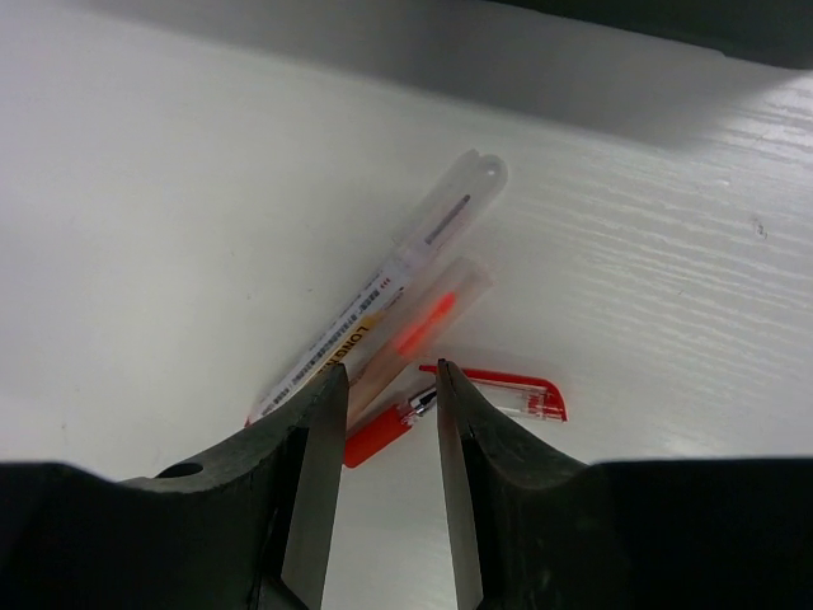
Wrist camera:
<question>Which way is the red pen at <502, 395> from the gripper, left or right?
1) right 2) left</question>
<answer>1</answer>
<question>Is the white-barrelled pen at <407, 272> at a distance of less than 5 centimeters from the tips of the gripper fingers?
1) No 2) Yes</question>
<answer>2</answer>
<question>Given the gripper's current pointing direction, how far ahead of the fingertips is the red pen at <502, 395>?</question>
<answer>0.6 centimeters</answer>
